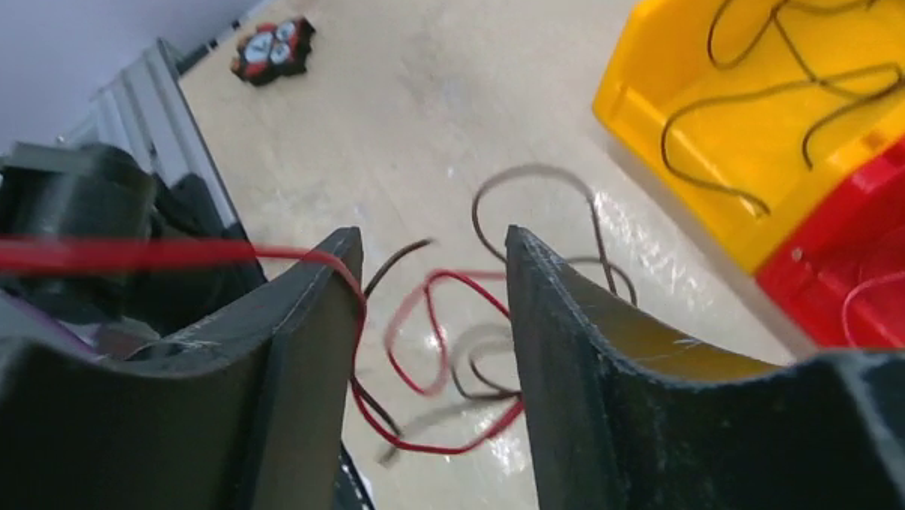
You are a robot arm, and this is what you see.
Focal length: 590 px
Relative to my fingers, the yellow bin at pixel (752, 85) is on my right.
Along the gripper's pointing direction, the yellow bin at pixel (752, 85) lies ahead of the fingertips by 16.0cm.
